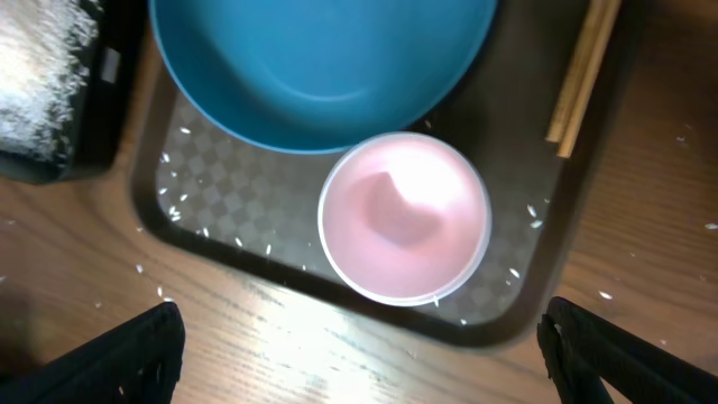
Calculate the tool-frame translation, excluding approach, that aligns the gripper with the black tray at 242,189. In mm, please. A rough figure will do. 83 millimeters to the left, 31 millimeters down.
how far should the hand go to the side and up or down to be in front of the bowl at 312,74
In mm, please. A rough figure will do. 31 millimeters to the left, 46 millimeters up.
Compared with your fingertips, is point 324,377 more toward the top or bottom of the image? Bottom.
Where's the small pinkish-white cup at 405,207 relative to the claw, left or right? Right.
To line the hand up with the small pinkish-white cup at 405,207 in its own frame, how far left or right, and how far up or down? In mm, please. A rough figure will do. 33 millimeters to the right, 34 millimeters down.
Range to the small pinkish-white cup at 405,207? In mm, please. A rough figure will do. 244 millimeters.
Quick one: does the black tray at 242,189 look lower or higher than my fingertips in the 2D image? Higher.
